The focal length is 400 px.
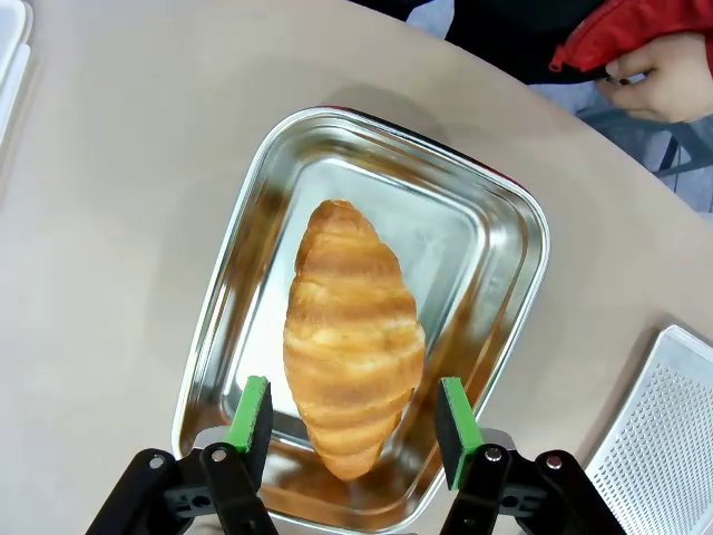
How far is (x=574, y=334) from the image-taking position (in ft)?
0.74

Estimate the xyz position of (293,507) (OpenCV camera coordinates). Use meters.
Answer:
(-0.033, 0.118, 0.180)

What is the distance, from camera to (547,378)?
23.0 cm

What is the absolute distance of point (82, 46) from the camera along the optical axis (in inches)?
6.94

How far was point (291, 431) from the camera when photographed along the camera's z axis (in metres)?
0.22

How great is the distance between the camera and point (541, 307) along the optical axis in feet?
0.72

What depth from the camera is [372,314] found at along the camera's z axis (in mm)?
174

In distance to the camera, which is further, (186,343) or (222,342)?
(186,343)

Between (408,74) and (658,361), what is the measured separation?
0.26m

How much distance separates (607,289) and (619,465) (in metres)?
0.15

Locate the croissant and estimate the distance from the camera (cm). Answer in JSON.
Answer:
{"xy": [351, 334], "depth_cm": 17.1}

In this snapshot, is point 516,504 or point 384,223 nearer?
point 516,504

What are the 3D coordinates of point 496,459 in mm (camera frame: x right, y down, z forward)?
(35, 47, 92)

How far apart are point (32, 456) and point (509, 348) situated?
355 mm

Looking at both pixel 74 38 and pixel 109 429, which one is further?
pixel 109 429

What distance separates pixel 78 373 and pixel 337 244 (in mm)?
194

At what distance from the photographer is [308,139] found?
0.17 m

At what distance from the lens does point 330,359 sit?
17.1cm
